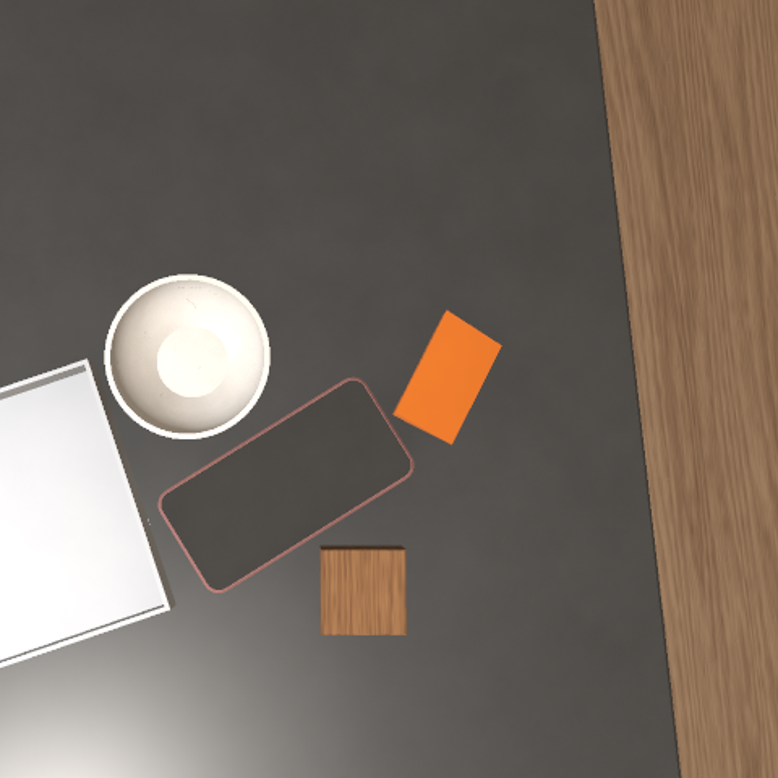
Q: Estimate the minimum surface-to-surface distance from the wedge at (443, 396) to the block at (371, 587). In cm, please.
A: 7.1
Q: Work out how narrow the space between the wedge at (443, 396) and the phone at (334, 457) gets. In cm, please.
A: 0.4
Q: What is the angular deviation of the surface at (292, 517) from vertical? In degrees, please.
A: 90
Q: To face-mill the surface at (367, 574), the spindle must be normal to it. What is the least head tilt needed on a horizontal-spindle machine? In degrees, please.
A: 90
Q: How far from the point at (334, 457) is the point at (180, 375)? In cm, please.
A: 11.1
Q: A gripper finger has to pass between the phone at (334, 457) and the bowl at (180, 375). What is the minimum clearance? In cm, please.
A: 2.0
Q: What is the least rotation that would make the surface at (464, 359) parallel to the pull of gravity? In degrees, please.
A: 54
